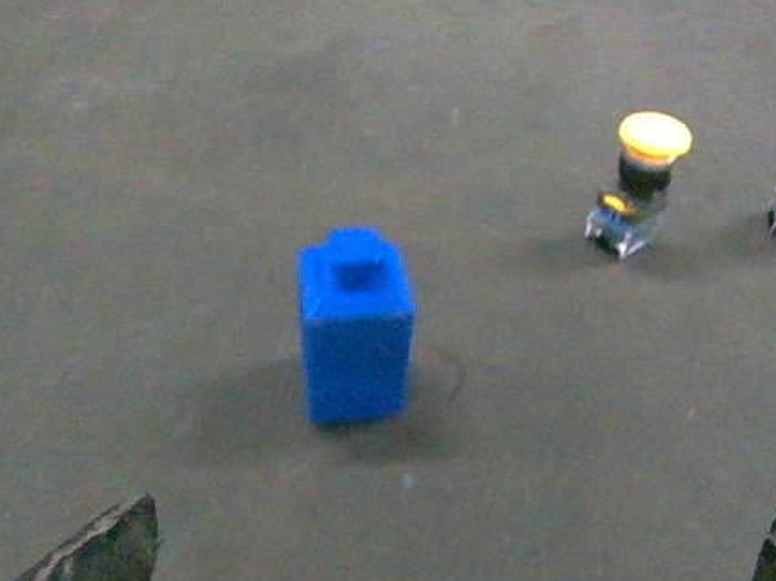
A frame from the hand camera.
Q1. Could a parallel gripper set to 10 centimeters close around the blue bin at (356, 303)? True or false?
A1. true

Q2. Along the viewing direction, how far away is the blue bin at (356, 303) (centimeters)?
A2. 30.7 centimeters

